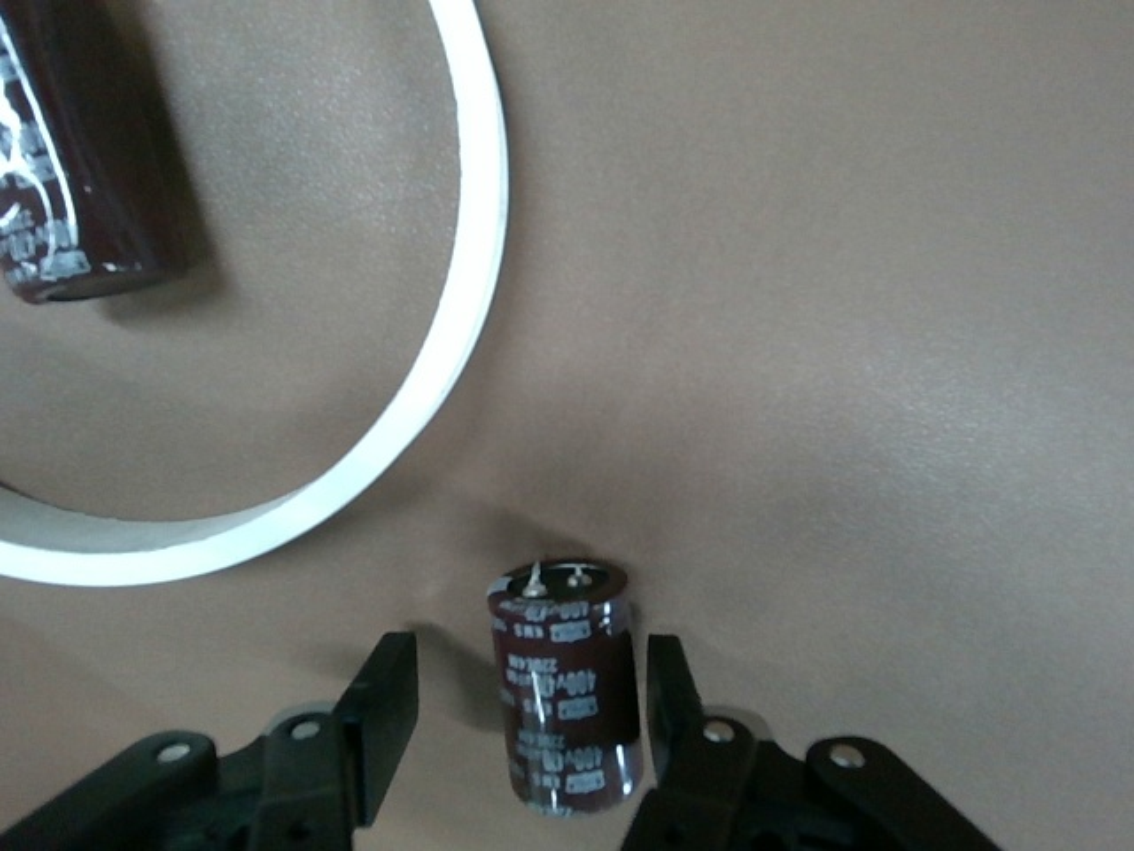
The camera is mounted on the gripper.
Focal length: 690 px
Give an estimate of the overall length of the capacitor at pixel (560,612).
51 mm.
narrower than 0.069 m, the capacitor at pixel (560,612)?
Yes.
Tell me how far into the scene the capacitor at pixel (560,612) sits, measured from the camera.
135 mm.
